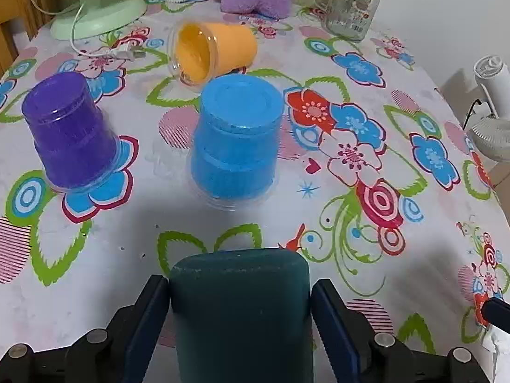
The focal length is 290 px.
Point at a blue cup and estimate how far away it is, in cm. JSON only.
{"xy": [235, 143], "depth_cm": 16.7}
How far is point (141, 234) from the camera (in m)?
0.201
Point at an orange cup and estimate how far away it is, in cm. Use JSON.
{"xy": [212, 52], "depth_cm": 23.8}
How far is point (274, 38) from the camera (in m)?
0.364
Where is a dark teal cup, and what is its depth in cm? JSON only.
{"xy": [242, 352], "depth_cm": 10.1}
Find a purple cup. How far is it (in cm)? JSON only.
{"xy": [68, 134], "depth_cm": 16.9}
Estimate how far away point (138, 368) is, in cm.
7.7
